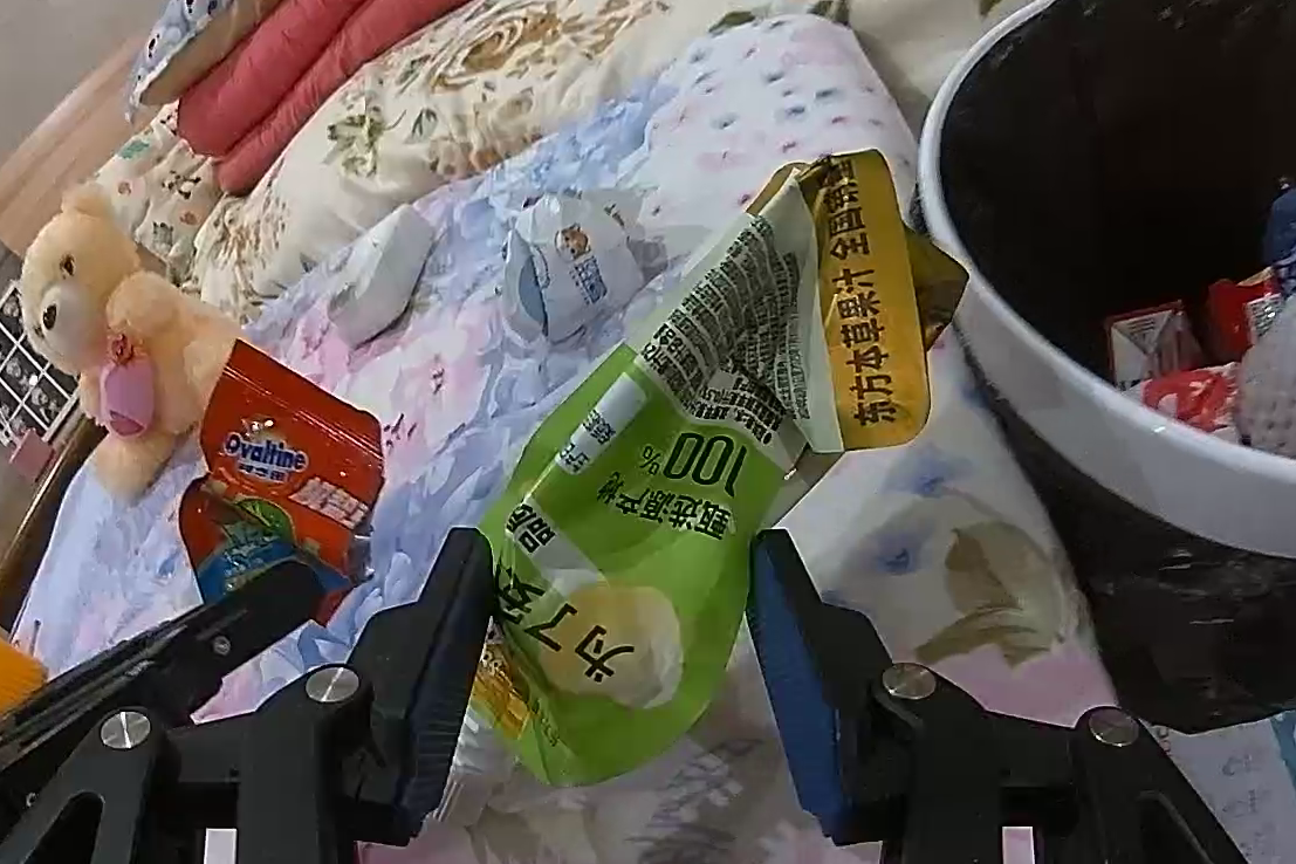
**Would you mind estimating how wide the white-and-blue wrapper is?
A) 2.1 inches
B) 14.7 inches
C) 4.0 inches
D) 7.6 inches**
A) 2.1 inches

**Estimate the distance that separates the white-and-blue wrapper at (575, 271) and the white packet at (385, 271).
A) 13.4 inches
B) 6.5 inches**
B) 6.5 inches

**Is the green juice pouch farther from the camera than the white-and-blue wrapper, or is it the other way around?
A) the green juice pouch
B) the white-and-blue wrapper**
B) the white-and-blue wrapper

